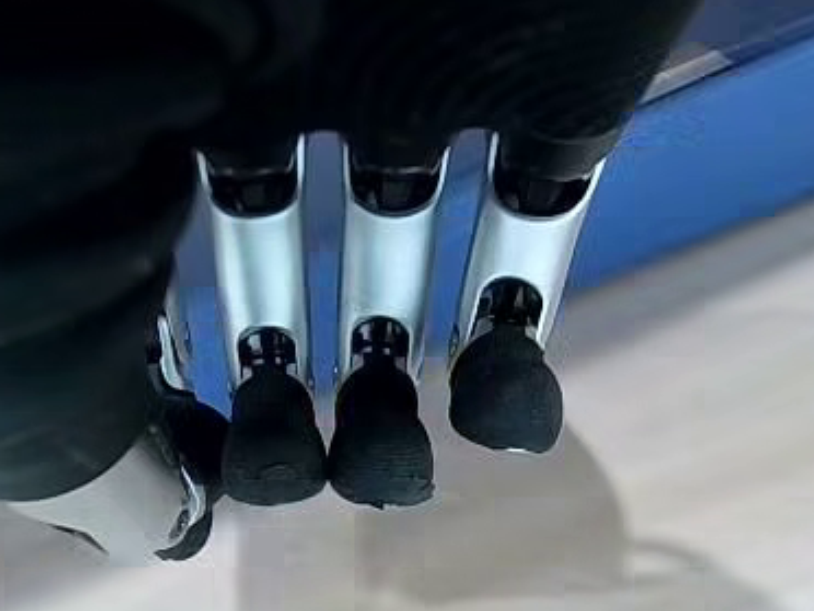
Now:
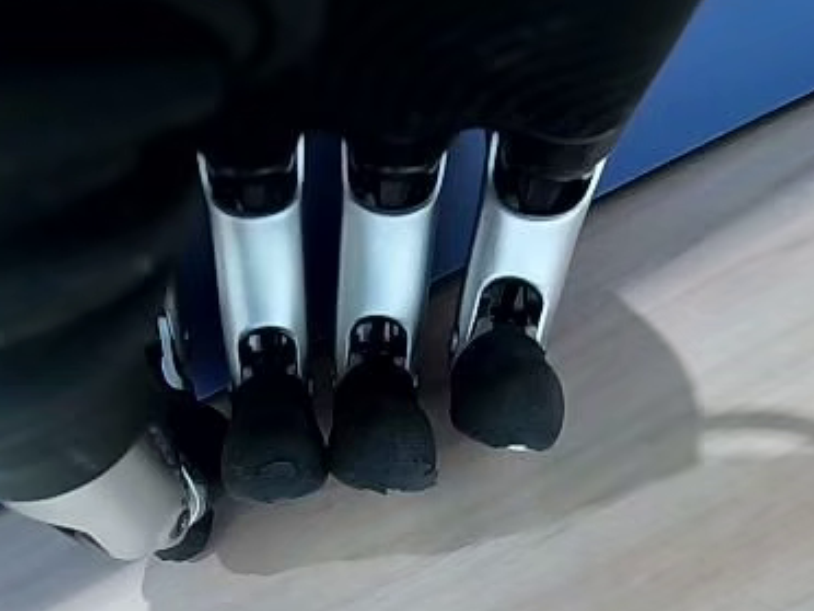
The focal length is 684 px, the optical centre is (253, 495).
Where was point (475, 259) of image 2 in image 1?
on the gripper
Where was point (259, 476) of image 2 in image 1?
on the gripper
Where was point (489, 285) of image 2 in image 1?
on the gripper
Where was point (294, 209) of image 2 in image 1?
on the gripper
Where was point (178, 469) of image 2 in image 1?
on the gripper
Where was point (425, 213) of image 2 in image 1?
on the gripper
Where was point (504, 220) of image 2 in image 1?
on the gripper
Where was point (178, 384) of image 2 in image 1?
on the gripper
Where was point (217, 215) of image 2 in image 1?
on the gripper
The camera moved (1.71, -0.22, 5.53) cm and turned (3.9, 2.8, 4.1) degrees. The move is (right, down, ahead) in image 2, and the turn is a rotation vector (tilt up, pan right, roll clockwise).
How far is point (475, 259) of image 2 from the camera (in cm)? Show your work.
In image 1: it moves with the camera, so can't triangulate
Estimated depth ≈ 12.7 cm
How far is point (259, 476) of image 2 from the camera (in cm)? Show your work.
In image 1: it moves with the camera, so can't triangulate
Estimated depth ≈ 10.7 cm
